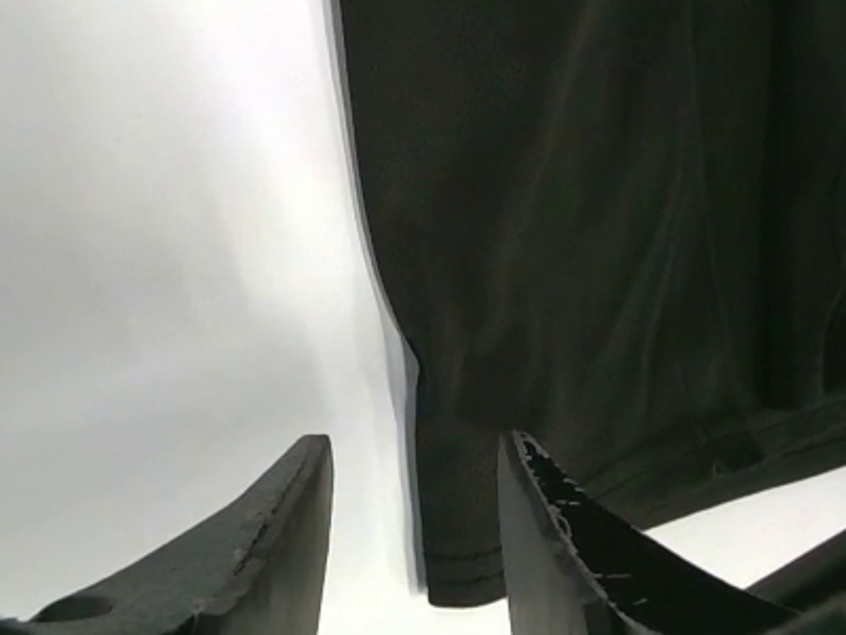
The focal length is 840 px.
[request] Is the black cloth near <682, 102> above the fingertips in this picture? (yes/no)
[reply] Yes.
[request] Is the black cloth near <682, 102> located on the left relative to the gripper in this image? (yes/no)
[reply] No.
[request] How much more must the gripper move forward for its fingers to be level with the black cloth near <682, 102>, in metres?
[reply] 0.085
